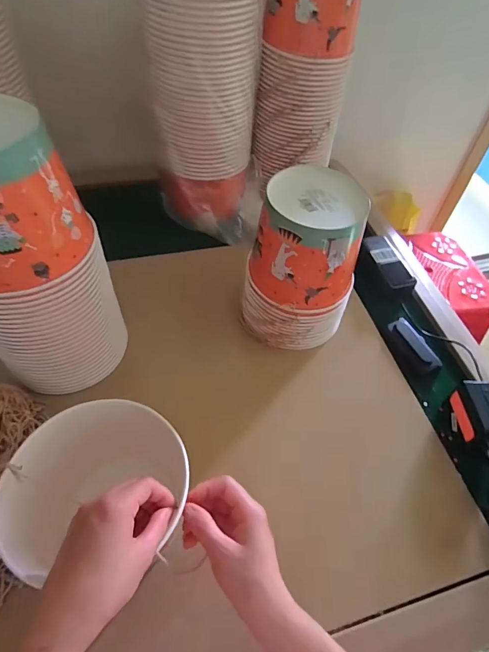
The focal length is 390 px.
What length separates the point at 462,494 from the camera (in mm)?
494

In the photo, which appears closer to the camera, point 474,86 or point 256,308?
point 256,308

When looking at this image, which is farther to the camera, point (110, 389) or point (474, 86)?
point (474, 86)

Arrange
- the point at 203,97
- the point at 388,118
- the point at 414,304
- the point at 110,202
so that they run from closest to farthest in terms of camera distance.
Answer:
1. the point at 203,97
2. the point at 414,304
3. the point at 110,202
4. the point at 388,118

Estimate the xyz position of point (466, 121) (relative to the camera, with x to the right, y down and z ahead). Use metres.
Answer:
(0.676, -0.625, 1.146)

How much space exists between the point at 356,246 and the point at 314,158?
29.3 cm

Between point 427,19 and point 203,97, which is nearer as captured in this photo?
point 203,97

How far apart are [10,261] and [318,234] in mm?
319

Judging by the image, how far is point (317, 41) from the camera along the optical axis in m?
0.563

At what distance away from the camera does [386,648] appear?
0.400 meters

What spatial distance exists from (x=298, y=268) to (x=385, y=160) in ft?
3.675

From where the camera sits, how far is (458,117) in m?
1.156

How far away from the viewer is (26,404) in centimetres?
50.8

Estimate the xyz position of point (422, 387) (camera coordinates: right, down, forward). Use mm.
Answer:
(272, 93, 588)

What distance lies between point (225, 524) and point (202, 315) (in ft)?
1.817

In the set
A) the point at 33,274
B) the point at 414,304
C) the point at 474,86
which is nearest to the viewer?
the point at 33,274

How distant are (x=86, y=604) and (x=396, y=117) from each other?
4.876ft

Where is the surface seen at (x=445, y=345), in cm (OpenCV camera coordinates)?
(33.3, 3.1, 63.3)

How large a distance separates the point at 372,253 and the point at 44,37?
2.187 feet

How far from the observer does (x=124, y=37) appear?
0.697m

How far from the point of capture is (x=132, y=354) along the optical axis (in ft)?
2.337

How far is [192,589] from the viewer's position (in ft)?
1.452

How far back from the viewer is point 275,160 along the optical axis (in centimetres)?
70.6
